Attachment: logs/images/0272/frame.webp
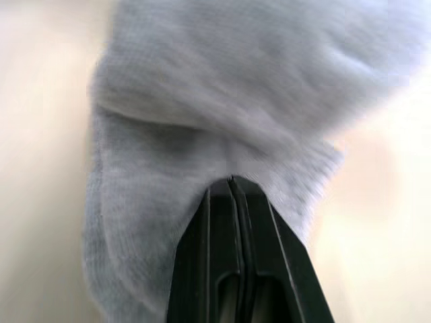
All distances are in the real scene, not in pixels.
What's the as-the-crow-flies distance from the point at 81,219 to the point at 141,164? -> A straight line from the point at 81,219 to the point at 141,164 would be 2.5 centimetres long.
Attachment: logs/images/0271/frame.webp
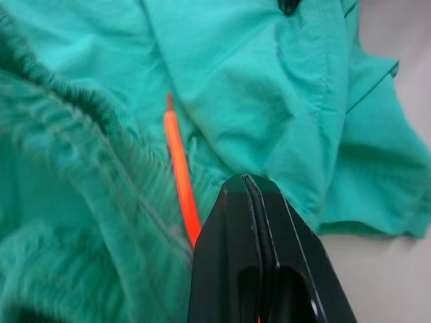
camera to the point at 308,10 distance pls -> From where the picture was taken, the point at 308,10 is about 12.3 centimetres away.
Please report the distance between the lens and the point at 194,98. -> The distance from the camera to the point at 194,98 is 11.3 centimetres.
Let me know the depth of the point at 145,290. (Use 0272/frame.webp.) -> The z-distance from the camera to the point at 145,290 is 7.6 centimetres.
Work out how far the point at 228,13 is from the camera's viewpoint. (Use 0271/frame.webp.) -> The distance between the lens and the point at 228,13 is 12.8 centimetres.
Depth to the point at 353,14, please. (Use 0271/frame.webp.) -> Looking through the camera, the point at 353,14 is about 12.2 centimetres away.
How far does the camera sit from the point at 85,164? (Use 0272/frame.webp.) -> The distance from the camera to the point at 85,164 is 8.6 centimetres.
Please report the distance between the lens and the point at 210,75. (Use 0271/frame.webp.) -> Relative to the camera, the point at 210,75 sits at a depth of 11.6 centimetres.
